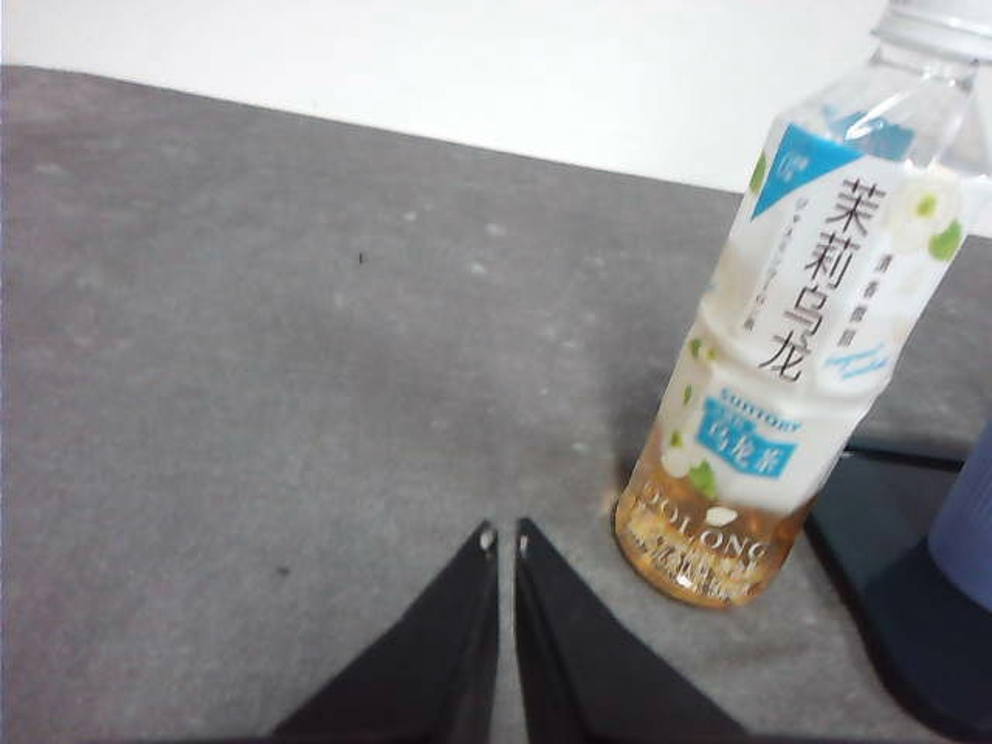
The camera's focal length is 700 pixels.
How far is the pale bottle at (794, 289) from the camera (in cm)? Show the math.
Physical size ≈ 5.9 cm
Endpoints: (722, 249), (902, 350)
Apparent size = √((902 − 722)² + (350 − 249)²) = 206 px
Distance = focal length × physical size / apparent size = 700 × 5.9 / 206 = 20.0 cm
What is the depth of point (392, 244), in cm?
47.9
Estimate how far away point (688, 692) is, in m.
0.07
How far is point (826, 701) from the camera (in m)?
0.25
